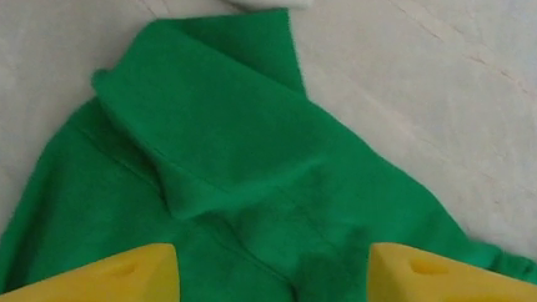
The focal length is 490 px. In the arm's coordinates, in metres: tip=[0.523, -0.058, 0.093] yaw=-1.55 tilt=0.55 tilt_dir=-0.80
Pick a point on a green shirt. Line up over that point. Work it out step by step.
Green shirt: at (252, 195)
Where the gripper would land: (195, 191)
Gap right in the picture ≈ 0.018 m
Gap up in the picture ≈ -0.004 m
Picture right, in the arm's axes = (cos(yaw), sin(yaw)) = (cos(-1.55), sin(-1.55)) = (0.021, -1.000)
Picture up, in the arm's axes = (-sin(yaw), cos(yaw)) = (1.000, 0.021)
Move = gap right × picture right + gap up × picture up = 0.018 × (0.021, -1.000) + (-0.004) × (1.000, 0.021) = (-0.004, -0.018) m
New position = tip + move = (0.523, -0.058) + (-0.004, -0.018) = (0.519, -0.076) m
Distance to move = √((-0.004)² + (-0.018)²) = 0.018 m
Lined up before moving (within 0.02 m)? 0.018 < 0.02, so yes
